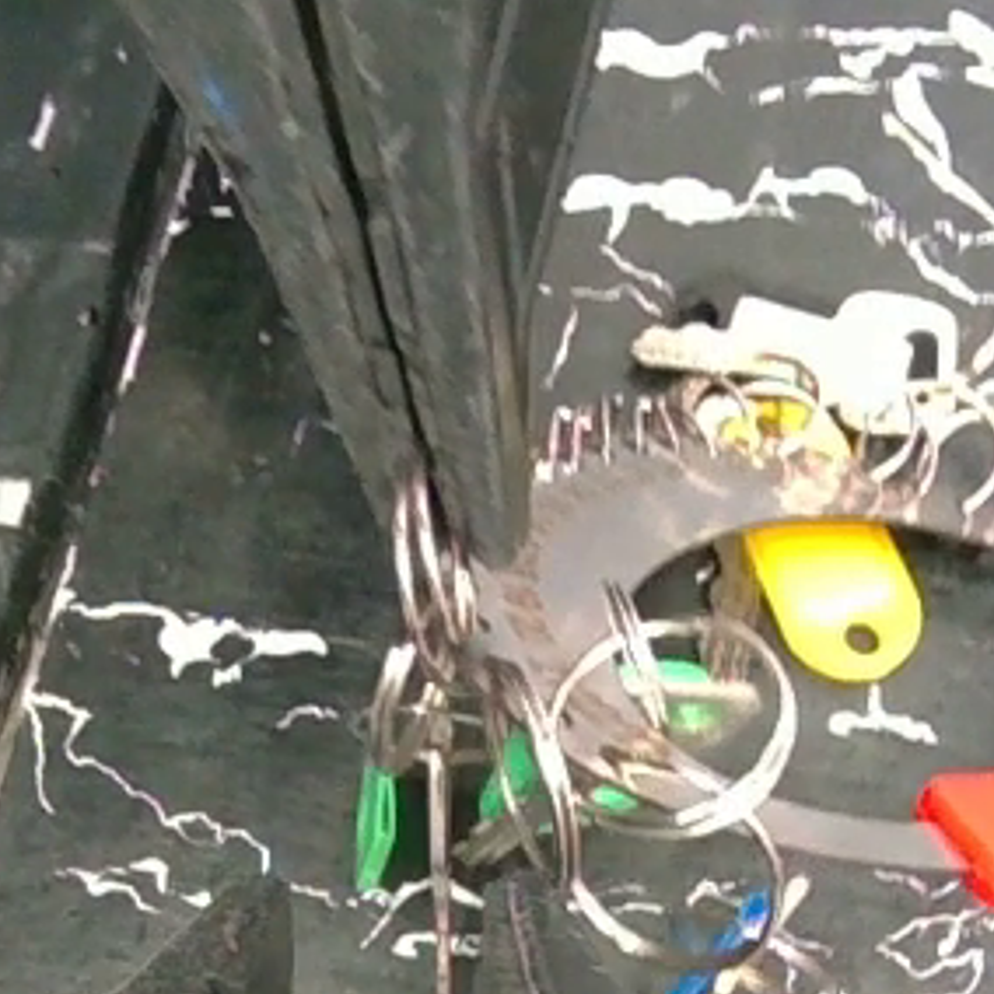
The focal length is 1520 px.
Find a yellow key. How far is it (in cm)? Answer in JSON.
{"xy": [831, 572], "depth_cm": 23.4}
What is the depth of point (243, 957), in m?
0.13
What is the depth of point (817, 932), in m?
0.22
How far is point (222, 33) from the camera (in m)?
0.12
